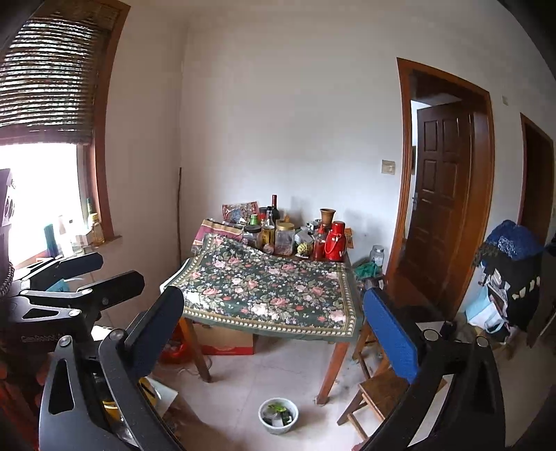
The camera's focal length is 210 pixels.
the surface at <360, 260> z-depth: 1.346 meters
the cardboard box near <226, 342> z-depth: 1.184 meters
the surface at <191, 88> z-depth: 1.214 meters
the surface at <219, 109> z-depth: 1.237 meters
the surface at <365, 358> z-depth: 1.163 meters
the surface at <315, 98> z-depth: 1.102 meters
